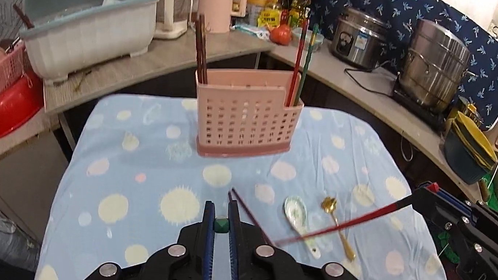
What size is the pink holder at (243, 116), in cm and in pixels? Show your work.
Physical span ≈ 15.9 cm
Edges: (250, 69), (250, 156)
Apparent span = 156 - 69 = 87 px
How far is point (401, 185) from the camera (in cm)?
38.1
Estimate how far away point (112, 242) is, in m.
0.28
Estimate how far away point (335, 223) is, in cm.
32.6
